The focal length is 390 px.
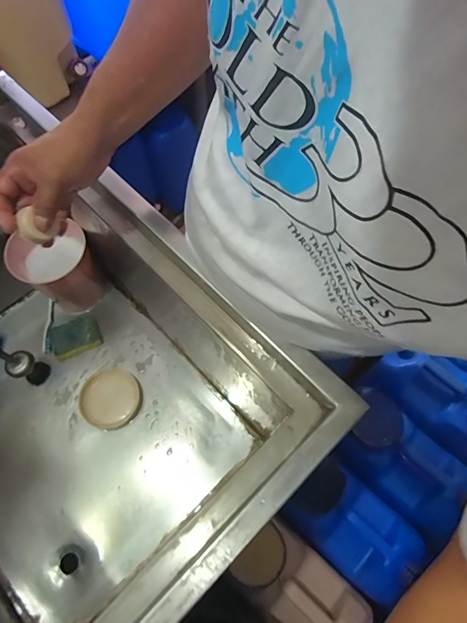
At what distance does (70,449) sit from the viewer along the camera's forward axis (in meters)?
0.782

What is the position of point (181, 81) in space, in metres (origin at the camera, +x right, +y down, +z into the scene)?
(-0.056, -0.246, 0.417)

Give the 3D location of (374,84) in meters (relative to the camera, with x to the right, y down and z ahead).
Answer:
(0.071, -0.114, 0.196)

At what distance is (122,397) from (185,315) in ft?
0.733

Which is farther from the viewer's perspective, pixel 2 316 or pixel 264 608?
pixel 2 316

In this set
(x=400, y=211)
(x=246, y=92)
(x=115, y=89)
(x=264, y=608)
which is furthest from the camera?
(x=264, y=608)

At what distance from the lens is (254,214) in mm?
327

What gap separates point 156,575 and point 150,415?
44.4cm

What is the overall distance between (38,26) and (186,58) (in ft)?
1.887

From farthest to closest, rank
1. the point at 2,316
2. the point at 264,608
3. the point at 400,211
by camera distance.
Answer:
the point at 2,316 > the point at 264,608 > the point at 400,211

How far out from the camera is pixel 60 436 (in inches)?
31.26

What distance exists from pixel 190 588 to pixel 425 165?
37.2 cm

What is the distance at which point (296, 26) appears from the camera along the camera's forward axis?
20.6 centimetres

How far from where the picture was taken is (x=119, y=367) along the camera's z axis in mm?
835

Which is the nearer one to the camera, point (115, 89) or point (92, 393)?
point (115, 89)

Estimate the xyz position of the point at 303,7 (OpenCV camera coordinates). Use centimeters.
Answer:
(3.5, -15.4, 19.8)

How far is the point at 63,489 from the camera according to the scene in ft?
2.469

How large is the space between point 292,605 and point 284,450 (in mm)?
575

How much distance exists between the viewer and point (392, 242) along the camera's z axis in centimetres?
22.1

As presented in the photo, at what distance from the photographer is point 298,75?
22.6cm

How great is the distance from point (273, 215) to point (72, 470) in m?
0.691

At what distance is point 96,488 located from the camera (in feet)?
2.438

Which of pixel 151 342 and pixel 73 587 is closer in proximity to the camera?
pixel 73 587
